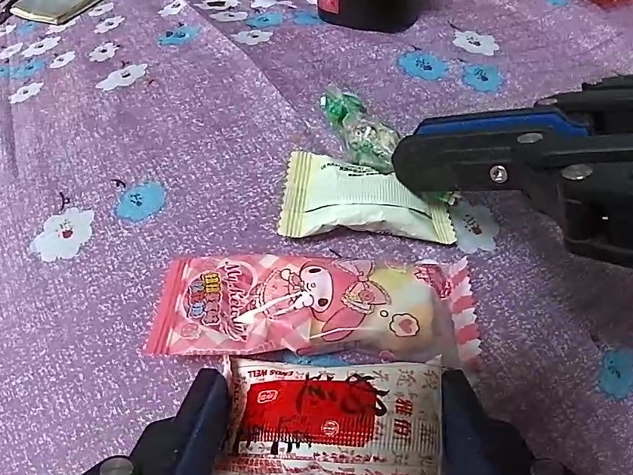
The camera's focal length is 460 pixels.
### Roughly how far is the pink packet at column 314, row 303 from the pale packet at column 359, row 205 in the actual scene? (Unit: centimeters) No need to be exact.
4 cm

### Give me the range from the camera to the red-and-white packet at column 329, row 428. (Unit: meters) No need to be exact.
0.11 m

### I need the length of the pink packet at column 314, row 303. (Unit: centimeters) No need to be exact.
9 cm

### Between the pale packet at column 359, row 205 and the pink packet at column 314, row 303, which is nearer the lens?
the pink packet

